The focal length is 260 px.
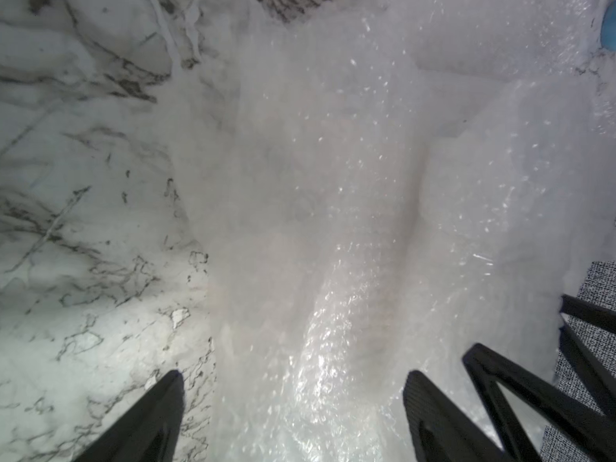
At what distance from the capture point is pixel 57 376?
10.1 cm

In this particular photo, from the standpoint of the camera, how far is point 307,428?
189mm

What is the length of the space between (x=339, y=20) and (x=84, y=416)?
21.6cm

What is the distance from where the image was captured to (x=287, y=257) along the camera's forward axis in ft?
0.497

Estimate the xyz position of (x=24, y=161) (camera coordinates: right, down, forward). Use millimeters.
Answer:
(-98, -23, 84)

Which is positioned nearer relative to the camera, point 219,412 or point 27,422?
point 27,422

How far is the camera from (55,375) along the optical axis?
0.328 ft

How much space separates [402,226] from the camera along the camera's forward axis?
20.0 cm

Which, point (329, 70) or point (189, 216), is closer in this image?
point (189, 216)

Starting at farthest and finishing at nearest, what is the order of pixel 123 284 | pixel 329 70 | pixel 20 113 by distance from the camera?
pixel 329 70, pixel 123 284, pixel 20 113

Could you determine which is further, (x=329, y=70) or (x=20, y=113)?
(x=329, y=70)

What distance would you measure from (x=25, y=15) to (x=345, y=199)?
0.492 ft

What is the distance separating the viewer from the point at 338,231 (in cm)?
16.8

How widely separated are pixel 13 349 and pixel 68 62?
0.330 feet

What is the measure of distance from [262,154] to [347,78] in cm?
6.5

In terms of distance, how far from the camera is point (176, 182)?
112 millimetres

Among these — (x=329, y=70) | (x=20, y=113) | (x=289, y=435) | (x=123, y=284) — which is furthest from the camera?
(x=289, y=435)

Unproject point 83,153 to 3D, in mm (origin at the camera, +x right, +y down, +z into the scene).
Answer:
(-84, -27, 93)

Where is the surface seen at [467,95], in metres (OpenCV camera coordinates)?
(0.121, -0.097, 0.212)

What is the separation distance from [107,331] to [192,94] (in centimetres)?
10.2

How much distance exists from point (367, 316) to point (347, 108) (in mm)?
135

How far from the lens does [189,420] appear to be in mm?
137

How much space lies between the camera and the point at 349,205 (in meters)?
0.169
